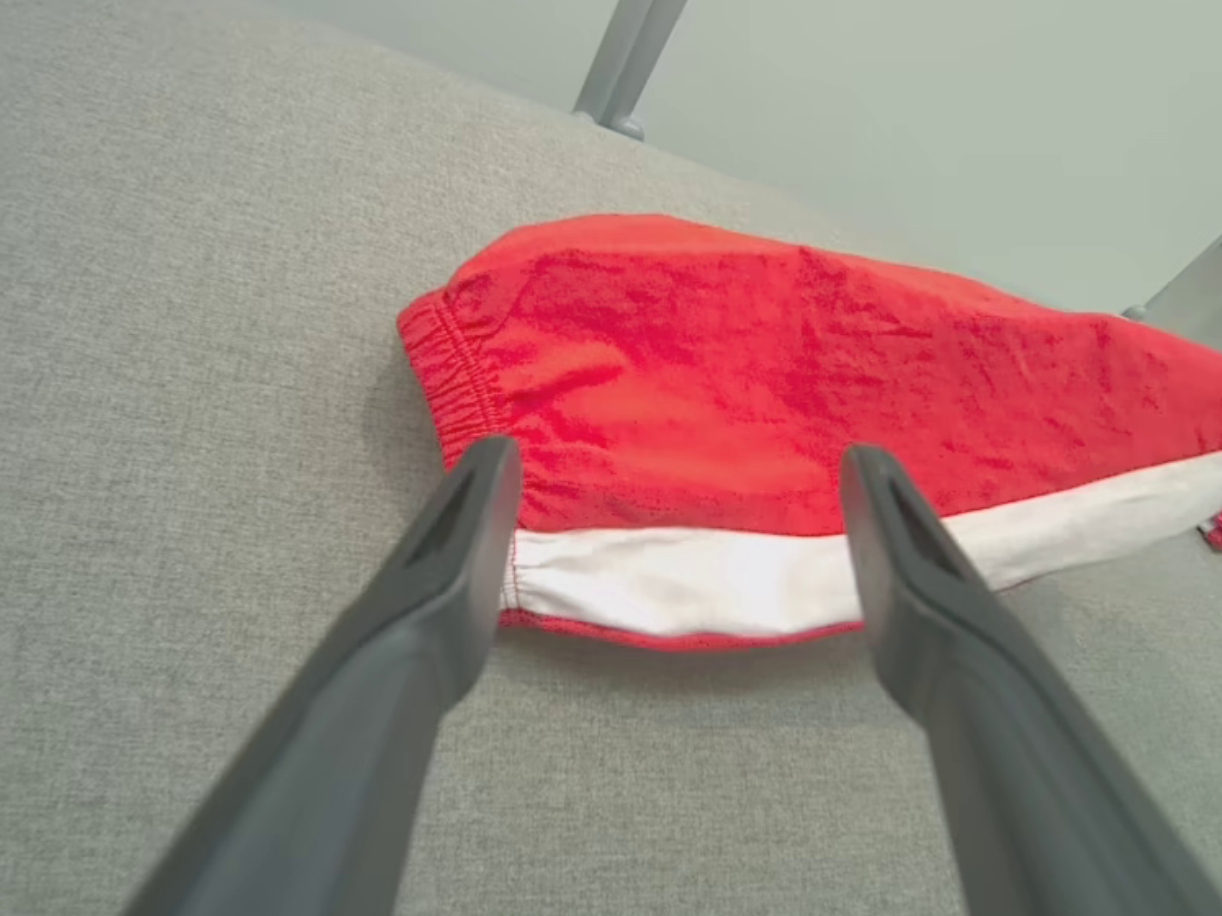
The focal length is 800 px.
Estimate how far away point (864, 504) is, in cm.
9.3
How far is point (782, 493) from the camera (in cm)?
27.1
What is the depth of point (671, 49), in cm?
75.2
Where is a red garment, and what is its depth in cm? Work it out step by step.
Pixel: (684, 355)
Opposite edges: (808, 634), (874, 262)
Size in pixels = √((874 − 808)² + (634 − 262)²) = 378 px
Actual size ≈ 12.9 cm
Depth = focal length × actual size / size in pixels = 800 × 12.9 / 378 = 27.3 cm
